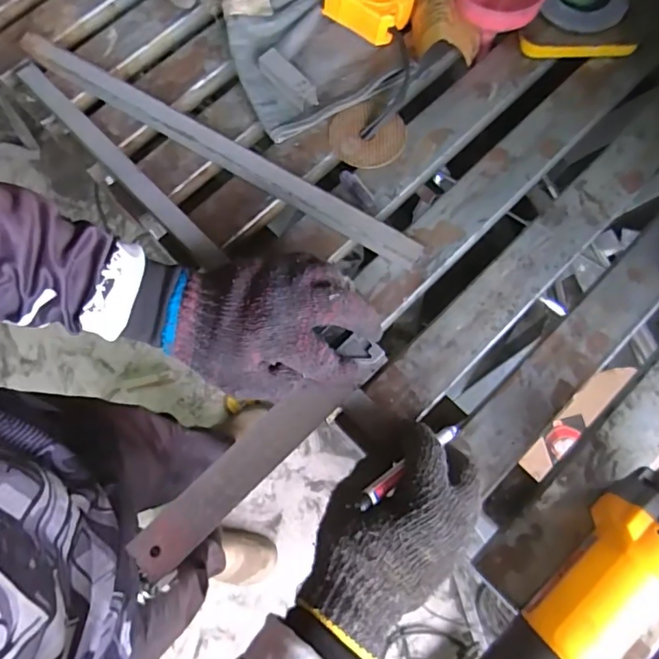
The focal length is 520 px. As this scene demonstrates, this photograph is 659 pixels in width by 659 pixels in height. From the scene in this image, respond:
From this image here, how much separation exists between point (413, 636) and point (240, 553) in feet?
1.359

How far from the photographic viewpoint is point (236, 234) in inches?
18.68

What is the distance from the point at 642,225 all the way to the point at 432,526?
33.6 centimetres

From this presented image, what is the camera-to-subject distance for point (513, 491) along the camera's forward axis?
0.428 metres

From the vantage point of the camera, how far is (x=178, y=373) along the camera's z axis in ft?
4.192

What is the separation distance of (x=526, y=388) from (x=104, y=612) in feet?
1.290

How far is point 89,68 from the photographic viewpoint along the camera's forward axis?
50.7 centimetres

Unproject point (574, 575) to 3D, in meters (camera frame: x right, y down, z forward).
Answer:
(0.163, 0.164, 0.345)

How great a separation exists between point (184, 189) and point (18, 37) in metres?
0.253

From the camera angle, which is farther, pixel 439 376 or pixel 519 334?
pixel 519 334

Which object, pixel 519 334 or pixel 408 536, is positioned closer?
pixel 408 536

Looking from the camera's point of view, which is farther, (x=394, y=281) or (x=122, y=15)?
(x=122, y=15)

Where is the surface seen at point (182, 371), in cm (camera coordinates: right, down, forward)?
(-36.2, 10.4, 128.0)

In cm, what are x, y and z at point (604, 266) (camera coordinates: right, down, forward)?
(24.4, -5.5, 45.9)

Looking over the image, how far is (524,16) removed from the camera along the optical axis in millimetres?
474

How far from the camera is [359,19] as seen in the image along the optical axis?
0.506 metres

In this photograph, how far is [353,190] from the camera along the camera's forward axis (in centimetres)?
47.5

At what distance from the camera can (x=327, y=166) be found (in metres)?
0.497

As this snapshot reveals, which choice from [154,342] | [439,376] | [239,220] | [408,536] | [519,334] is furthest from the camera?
[519,334]

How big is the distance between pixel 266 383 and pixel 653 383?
312mm

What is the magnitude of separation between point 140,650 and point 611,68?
0.728 meters

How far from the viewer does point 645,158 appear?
47.8cm

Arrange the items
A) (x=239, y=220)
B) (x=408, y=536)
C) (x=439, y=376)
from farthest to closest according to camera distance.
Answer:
(x=239, y=220) → (x=439, y=376) → (x=408, y=536)
